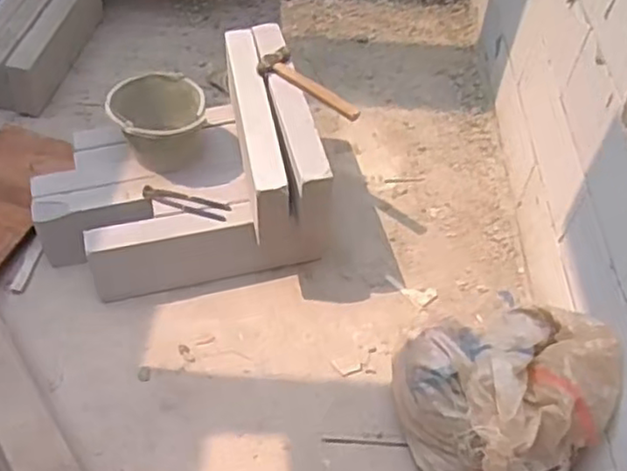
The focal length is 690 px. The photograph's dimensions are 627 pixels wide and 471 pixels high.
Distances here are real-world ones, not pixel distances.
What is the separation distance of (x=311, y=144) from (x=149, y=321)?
1.916 ft

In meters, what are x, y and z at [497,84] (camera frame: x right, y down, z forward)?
(0.576, -0.474, 2.170)

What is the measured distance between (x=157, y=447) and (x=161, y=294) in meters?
0.381

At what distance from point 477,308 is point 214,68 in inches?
47.98

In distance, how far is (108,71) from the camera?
2328 mm

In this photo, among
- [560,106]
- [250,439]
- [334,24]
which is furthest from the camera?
[334,24]

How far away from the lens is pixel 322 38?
7.710 ft

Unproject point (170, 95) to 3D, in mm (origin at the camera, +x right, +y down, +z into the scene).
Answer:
(-364, -356, 1736)

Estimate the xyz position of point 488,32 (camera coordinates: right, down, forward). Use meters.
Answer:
(0.590, -0.683, 2.332)

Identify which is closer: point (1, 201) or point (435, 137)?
point (1, 201)

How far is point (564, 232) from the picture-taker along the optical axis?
156.5 centimetres

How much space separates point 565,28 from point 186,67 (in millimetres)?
1231

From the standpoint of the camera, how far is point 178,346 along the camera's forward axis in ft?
5.329

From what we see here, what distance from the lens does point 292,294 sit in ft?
5.693

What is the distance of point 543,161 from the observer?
1726mm

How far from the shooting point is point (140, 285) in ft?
5.456

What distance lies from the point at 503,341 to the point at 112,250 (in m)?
0.909

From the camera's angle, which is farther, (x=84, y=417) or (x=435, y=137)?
(x=435, y=137)

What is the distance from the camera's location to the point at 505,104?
2061 millimetres

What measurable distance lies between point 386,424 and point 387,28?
5.151 feet

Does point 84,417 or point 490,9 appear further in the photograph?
point 490,9

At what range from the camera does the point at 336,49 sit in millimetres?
2326

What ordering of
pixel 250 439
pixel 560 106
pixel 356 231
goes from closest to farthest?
1. pixel 250 439
2. pixel 560 106
3. pixel 356 231
